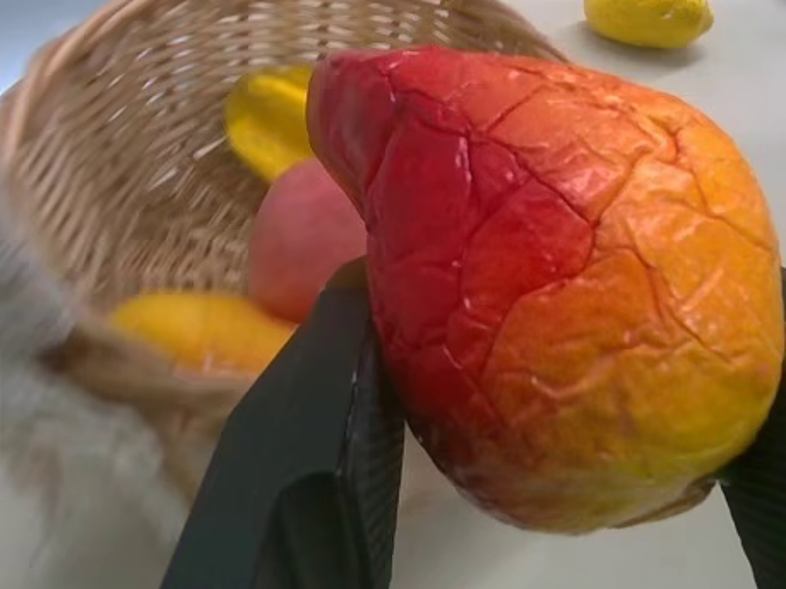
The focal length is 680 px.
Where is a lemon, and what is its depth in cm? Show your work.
Location: (641, 7)
Edge pixels: (584, 8), (709, 8)
Span in pixels = 709 − 584 = 125 px
Physical span ≈ 7.4 cm
Distance from the camera = focal length × physical span ÷ span in pixels = 680 × 7.4 ÷ 125 = 40.3 cm
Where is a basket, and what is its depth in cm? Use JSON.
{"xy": [127, 187], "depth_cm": 26.4}
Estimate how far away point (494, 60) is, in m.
0.074
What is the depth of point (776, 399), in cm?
6.6
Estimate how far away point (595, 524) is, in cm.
6.8
